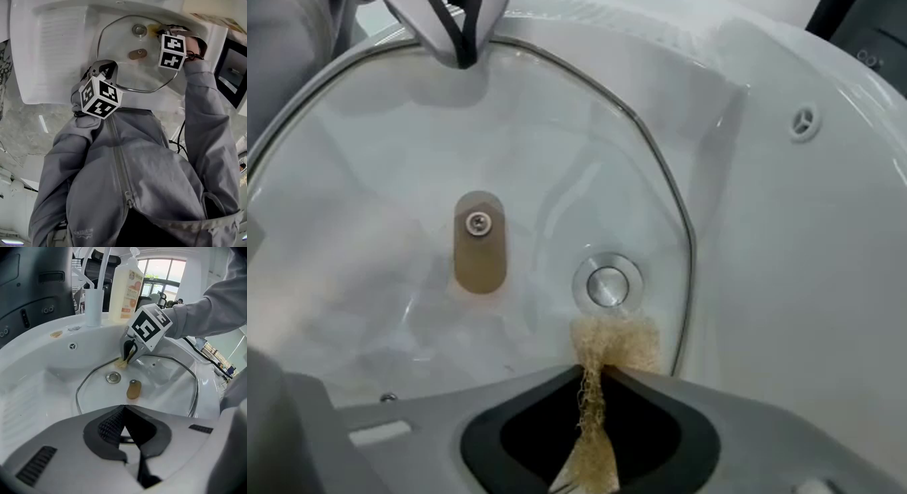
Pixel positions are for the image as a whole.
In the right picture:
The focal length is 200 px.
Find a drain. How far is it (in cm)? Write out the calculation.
Location: (605, 283)
Opposite edges: (573, 282), (641, 282)
Size in pixels = 641 - 573 = 68 px
Real size ≈ 5.7 cm
Depth = focal length · real size / size in pixels = 200 · 5.7 / 68 = 16.8 cm
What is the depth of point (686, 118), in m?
0.17
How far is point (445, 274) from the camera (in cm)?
15.4
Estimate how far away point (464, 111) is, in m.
0.18
